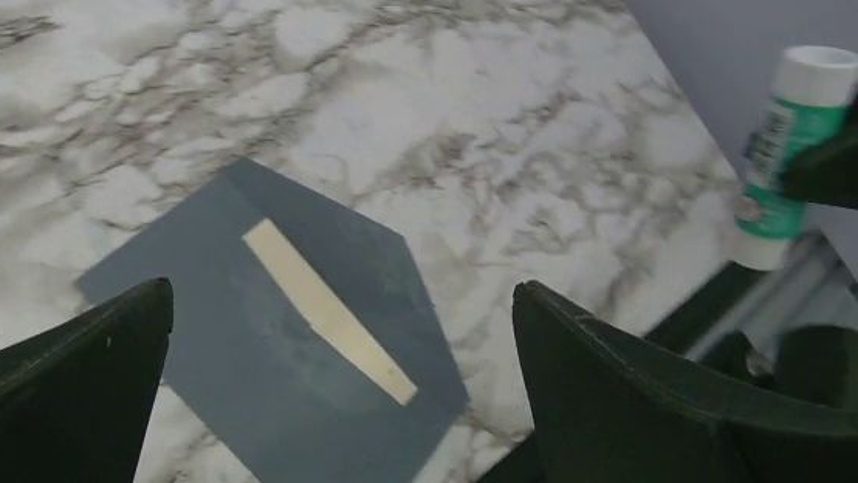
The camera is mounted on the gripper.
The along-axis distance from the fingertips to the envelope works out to 8.9 cm.
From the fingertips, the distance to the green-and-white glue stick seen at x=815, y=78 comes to 15.1 cm.
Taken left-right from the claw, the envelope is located 2.6 cm left.
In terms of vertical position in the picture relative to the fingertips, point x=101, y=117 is further up.
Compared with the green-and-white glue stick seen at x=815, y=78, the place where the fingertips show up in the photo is lower.
